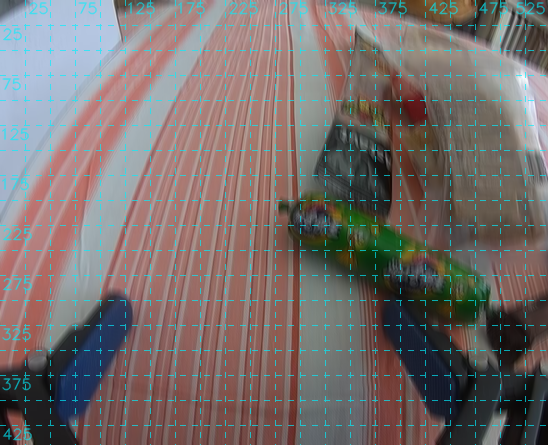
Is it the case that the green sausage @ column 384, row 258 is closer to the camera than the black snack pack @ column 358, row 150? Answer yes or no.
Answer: Yes.
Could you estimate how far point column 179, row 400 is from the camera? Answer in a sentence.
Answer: Looking through the camera, point column 179, row 400 is about 9.1 centimeters away.
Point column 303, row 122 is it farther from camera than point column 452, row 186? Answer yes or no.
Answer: Yes.
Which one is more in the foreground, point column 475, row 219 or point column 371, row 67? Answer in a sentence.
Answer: Between point column 371, row 67 and point column 475, row 219, the nearer to the camera turns out to be point column 475, row 219.
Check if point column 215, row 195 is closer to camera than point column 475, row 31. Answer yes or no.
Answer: Yes.
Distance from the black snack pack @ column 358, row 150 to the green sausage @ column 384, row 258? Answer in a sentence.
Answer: The distance from the green sausage @ column 384, row 258 to the black snack pack @ column 358, row 150 is 6.2 centimeters.
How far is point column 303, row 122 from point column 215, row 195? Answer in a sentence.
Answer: The Euclidean distance from point column 303, row 122 to point column 215, row 195 measures 7.8 centimeters.
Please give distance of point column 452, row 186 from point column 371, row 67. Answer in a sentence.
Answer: The vector from point column 452, row 186 to point column 371, row 67 has a length of 13.7 centimeters.
